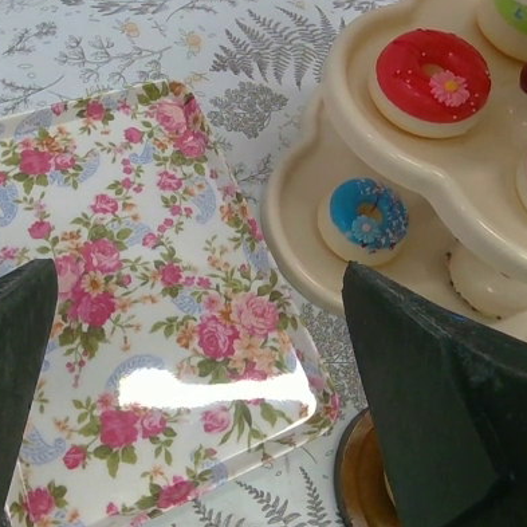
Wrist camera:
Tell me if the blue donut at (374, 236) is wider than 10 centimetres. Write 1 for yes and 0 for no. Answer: 0
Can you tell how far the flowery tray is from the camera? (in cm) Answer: 34.9 centimetres
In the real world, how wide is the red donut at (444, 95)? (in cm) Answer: 6.3 centimetres
